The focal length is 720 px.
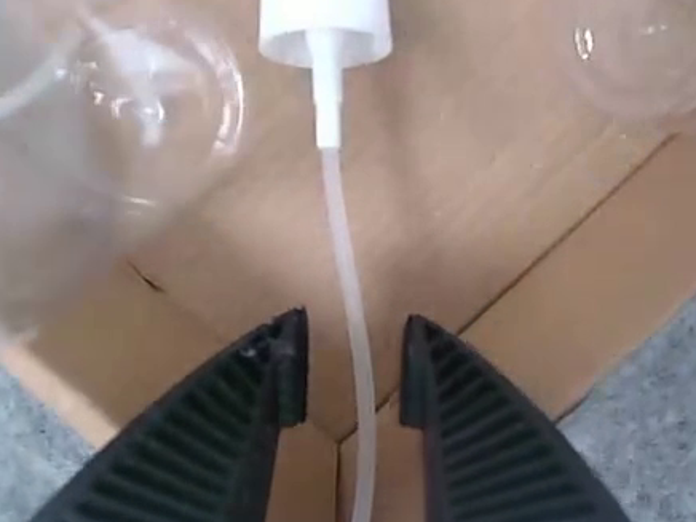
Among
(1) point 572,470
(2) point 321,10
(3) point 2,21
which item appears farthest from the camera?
(3) point 2,21

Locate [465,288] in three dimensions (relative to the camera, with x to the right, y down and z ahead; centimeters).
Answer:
(2.6, 0.6, 15.8)

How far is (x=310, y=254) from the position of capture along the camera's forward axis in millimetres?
157

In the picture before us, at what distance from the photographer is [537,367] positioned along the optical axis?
0.426ft

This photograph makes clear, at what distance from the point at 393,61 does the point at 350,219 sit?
35 mm

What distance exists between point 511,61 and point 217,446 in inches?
3.89

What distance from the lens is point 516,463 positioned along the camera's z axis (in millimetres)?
96

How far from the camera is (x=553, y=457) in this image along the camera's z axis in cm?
9.6

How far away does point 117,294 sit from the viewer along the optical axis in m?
0.15

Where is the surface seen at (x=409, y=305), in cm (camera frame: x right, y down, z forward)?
(1.4, 1.0, 15.9)

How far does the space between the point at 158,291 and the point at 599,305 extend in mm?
91

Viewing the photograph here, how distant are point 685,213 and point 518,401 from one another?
0.05m

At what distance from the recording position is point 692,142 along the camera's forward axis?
0.15 meters

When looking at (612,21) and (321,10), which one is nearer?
(321,10)

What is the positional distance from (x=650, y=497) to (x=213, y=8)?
5.78 inches

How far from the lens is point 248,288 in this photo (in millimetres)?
158

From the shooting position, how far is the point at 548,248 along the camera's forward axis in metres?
0.16

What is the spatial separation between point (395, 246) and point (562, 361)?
0.152ft

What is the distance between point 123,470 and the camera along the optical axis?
0.09m

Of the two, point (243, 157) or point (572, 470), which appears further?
point (243, 157)

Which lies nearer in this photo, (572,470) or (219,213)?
(572,470)

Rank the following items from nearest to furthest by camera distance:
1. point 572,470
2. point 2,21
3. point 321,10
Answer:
point 572,470 → point 321,10 → point 2,21

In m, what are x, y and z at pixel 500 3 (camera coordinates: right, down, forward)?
(0.032, -0.054, 0.148)
